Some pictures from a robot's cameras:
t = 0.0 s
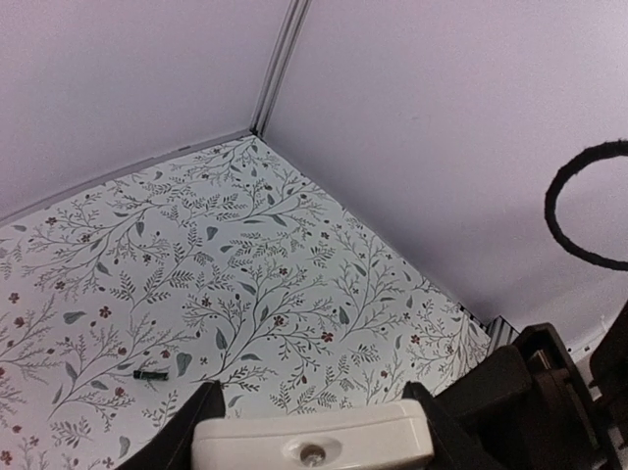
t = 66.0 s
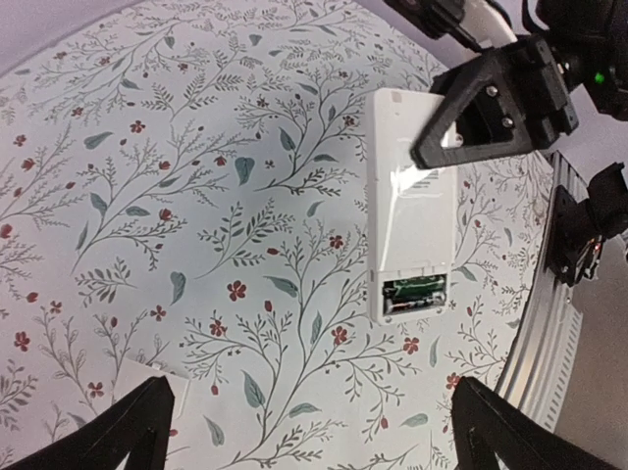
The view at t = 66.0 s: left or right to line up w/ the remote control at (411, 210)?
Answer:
right
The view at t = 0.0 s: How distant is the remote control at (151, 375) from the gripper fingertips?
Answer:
approximately 33.8 centimeters
